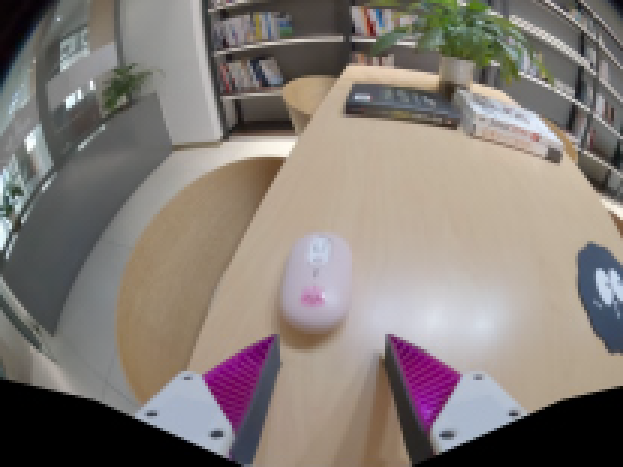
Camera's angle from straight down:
43°
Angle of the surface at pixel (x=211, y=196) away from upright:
23°
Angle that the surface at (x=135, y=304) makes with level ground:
61°
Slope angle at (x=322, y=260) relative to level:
12°
